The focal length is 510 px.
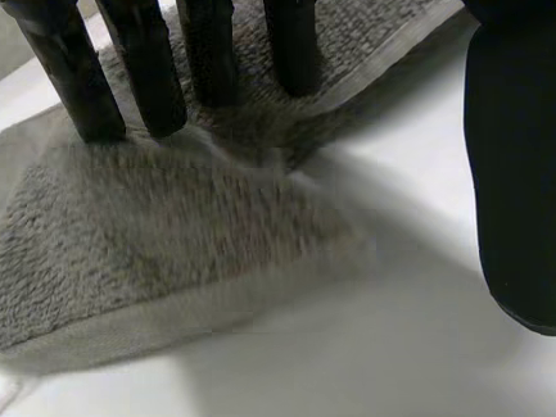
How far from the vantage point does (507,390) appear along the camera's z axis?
13.3 cm

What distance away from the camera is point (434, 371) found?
0.14m

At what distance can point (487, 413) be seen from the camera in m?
0.13

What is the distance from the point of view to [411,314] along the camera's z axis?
0.16 metres

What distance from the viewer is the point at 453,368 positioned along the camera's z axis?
5.55 inches

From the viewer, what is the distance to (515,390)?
0.434 ft

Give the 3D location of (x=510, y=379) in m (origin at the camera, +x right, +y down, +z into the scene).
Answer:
(0.064, 0.047, 0.135)

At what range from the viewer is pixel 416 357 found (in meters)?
0.15

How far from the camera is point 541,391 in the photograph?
0.13 meters
